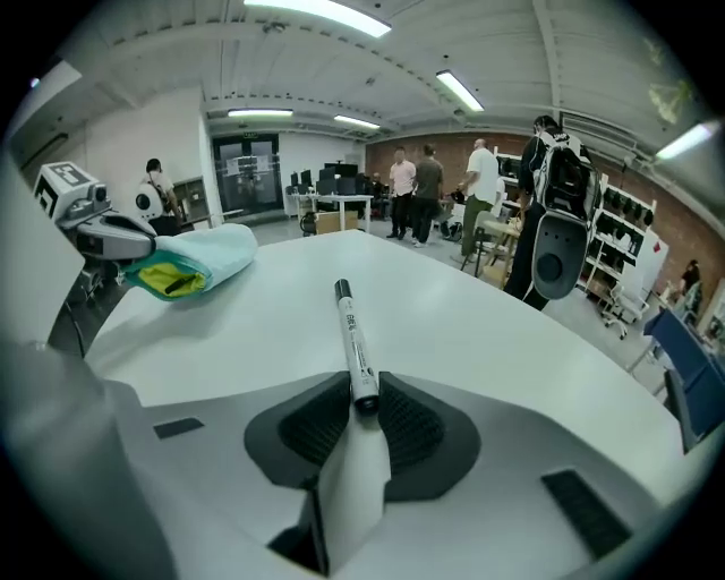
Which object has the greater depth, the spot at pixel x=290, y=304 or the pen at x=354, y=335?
It's the spot at pixel x=290, y=304.
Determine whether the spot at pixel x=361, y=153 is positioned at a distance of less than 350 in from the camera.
yes
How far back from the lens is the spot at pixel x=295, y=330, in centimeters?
Its depth is about 15.4 cm.
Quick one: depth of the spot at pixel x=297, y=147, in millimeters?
Looks like 4085 mm.
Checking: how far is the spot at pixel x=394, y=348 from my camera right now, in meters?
Around 0.139 m.
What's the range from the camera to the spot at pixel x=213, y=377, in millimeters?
About 102 mm from the camera.
